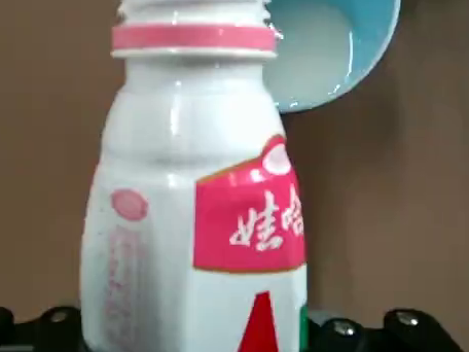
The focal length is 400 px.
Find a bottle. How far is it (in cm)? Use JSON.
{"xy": [193, 266], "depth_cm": 8.4}
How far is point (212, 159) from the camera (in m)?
0.085
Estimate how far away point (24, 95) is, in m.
0.263
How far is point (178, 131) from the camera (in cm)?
8.6
